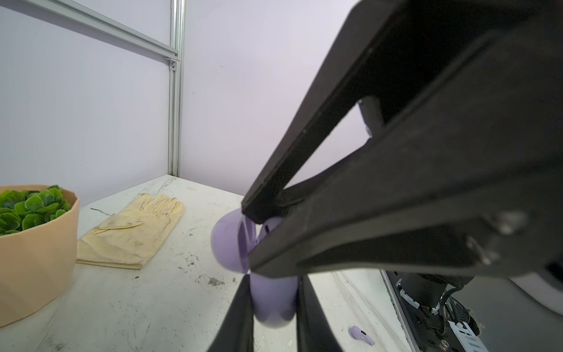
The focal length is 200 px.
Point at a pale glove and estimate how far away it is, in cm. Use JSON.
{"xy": [126, 240], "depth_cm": 38.8}
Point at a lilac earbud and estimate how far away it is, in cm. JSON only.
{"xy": [356, 333], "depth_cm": 30.2}
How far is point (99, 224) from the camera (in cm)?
41.2
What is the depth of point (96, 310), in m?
0.270
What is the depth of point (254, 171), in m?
0.730
